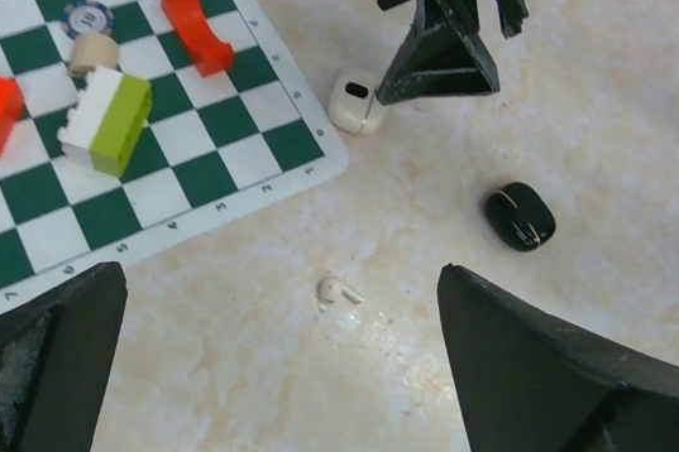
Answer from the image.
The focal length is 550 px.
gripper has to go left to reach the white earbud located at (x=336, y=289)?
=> no
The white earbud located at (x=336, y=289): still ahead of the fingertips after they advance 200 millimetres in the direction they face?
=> no
